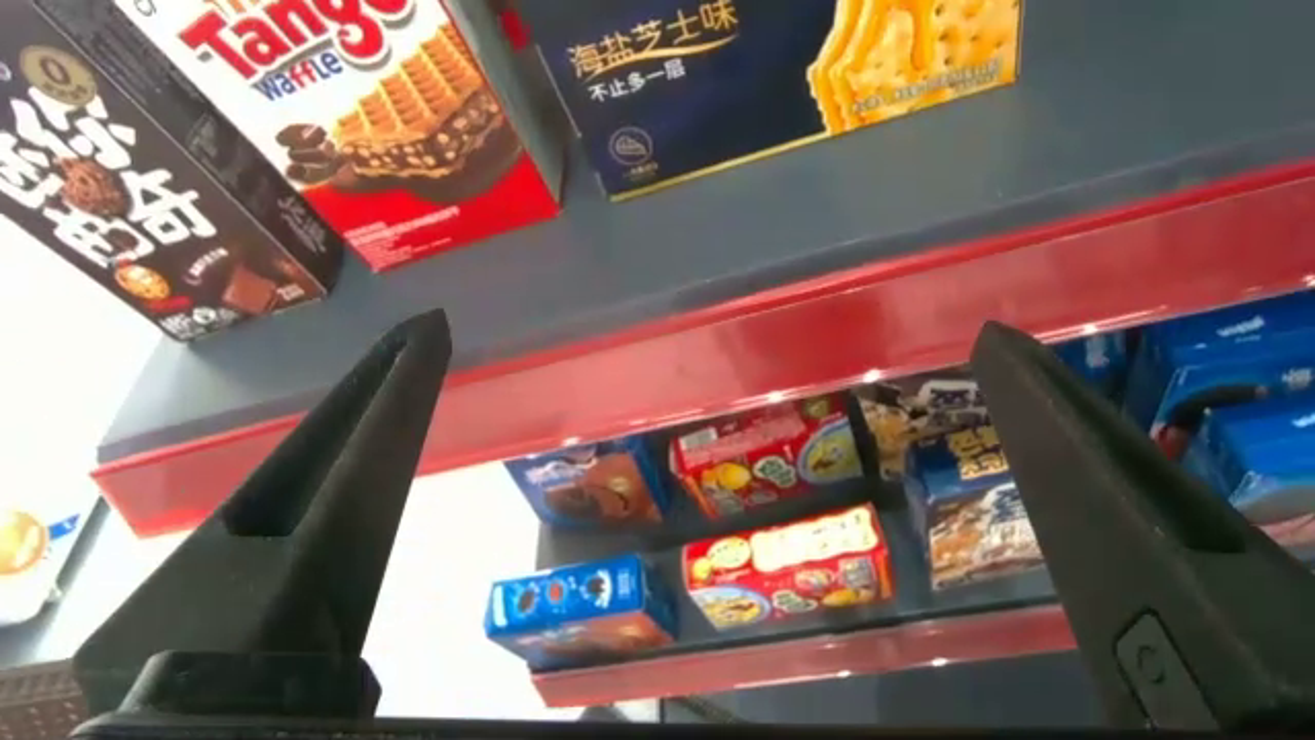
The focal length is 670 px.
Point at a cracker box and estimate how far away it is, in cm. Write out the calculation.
Location: (806, 566)
Endpoints: (689, 593), (885, 550)
Size in pixels = √((885 − 689)² + (593 − 550)²) = 201 px
True size ≈ 14.5 cm
Distance from the camera = focal length × true size / size in pixels = 670 × 14.5 / 201 = 48.3 cm
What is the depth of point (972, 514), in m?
0.43
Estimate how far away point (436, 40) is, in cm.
20.6
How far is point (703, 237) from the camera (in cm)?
23.7
